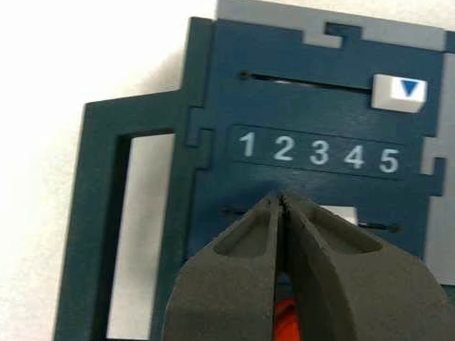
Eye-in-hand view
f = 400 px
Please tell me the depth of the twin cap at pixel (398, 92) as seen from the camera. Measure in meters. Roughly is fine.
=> 0.15 meters
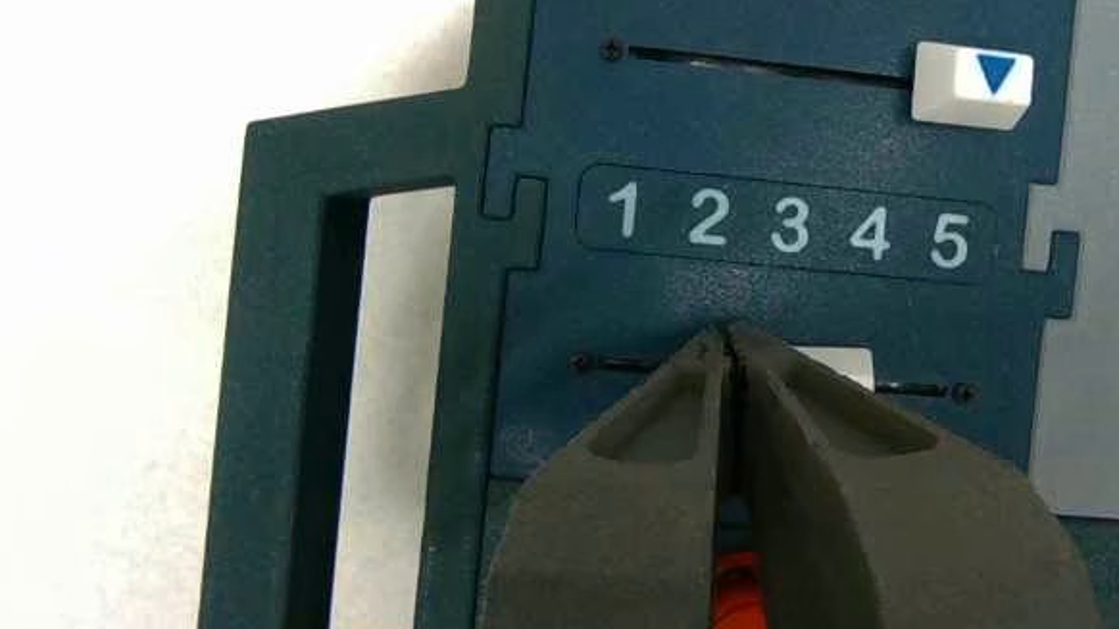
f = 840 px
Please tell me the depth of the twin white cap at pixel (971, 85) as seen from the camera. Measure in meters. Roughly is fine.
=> 0.14 meters
